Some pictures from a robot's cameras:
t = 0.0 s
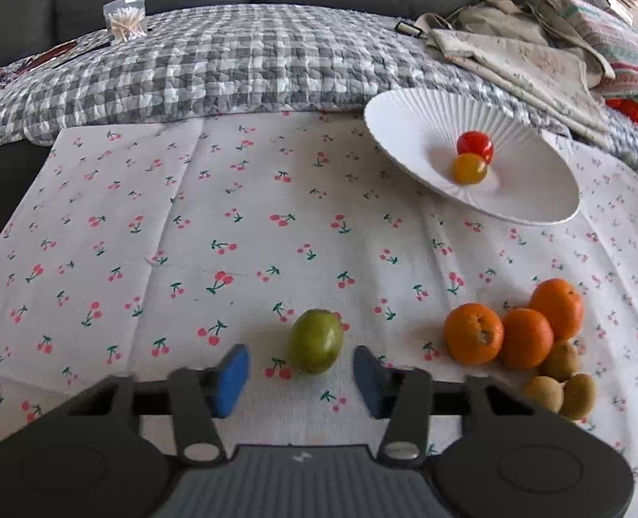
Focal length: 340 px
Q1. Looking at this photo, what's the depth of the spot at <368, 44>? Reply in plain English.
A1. I'd say 37.2 centimetres.

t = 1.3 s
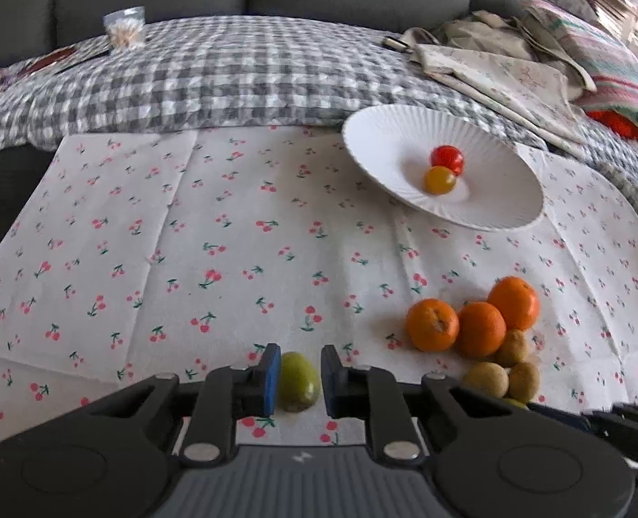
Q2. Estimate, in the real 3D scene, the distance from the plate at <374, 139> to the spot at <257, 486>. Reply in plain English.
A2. 32.9 centimetres

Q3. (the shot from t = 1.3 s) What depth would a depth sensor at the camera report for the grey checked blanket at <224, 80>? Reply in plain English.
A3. Depth: 35.1 centimetres.

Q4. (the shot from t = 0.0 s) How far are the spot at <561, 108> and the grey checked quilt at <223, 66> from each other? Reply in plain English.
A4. Around 46.3 centimetres.

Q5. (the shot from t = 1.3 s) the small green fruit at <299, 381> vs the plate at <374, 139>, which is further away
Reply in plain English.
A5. Looks like the plate.

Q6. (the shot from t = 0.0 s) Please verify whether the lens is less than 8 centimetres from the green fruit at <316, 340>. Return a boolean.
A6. false

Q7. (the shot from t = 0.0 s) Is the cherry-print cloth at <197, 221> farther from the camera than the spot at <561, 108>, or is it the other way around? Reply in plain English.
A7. My answer is the spot at <561, 108>.

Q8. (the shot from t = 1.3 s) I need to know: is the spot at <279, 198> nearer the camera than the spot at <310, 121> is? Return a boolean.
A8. true

